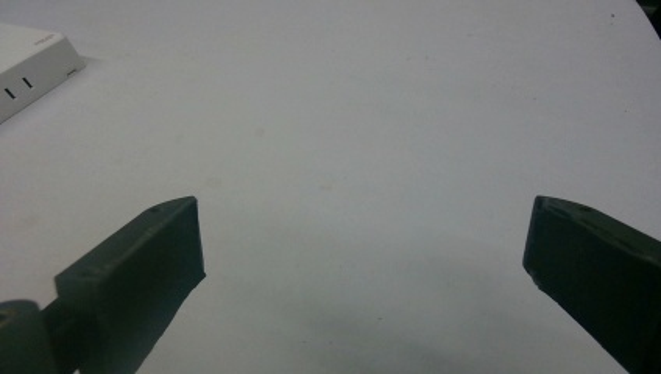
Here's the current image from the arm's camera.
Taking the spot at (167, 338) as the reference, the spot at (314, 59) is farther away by 136 mm.
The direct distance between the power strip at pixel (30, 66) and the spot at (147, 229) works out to 245 mm.
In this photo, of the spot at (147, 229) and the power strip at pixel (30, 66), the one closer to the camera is the spot at (147, 229).
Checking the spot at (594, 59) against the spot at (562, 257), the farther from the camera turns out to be the spot at (594, 59).
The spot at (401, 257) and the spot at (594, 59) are 228 mm apart.
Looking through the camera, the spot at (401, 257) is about 145 mm away.
